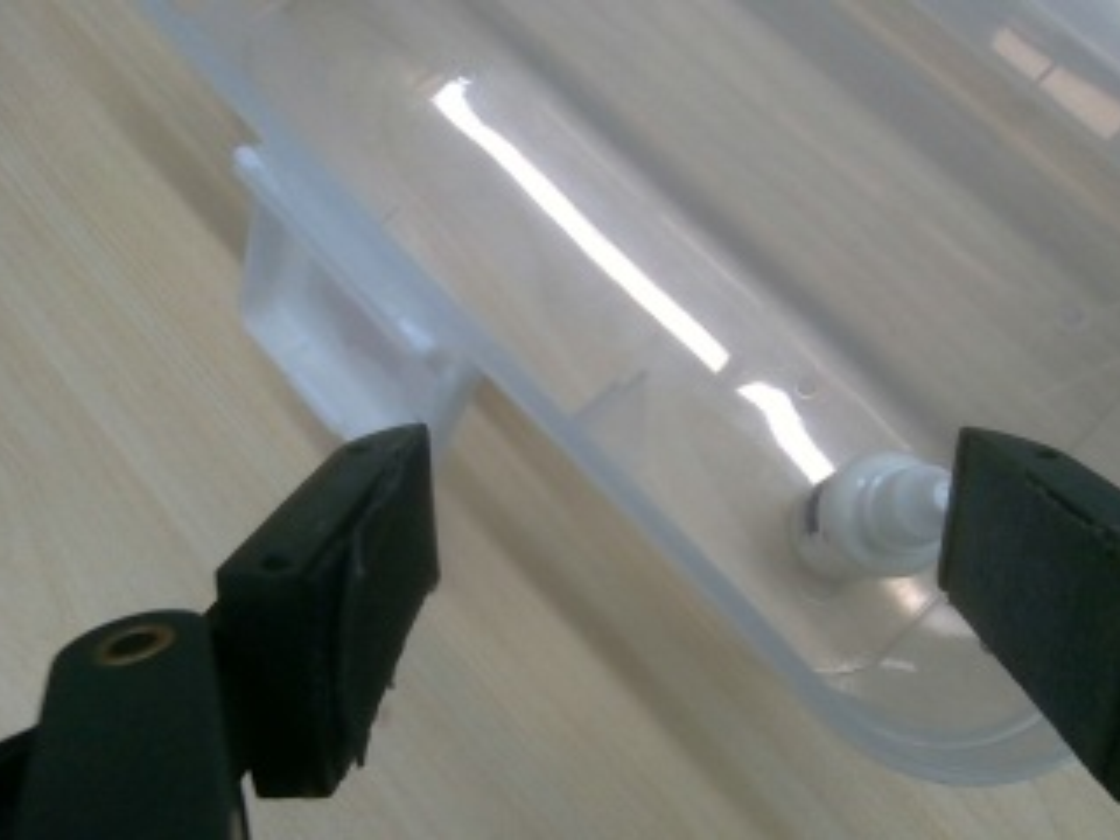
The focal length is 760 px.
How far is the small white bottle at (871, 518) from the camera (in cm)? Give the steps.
True span ~ 2.9 cm
Edges: (871, 456), (871, 575)
Apparent span = 575 - 456 = 119 px
Depth = focal length * true span / apparent span = 760 * 2.9 / 119 = 18.5 cm
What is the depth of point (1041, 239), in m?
0.252
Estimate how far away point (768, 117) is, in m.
0.265
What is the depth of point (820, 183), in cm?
25.9
